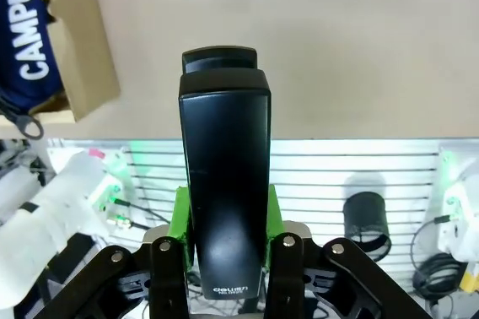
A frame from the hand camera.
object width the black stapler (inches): 1
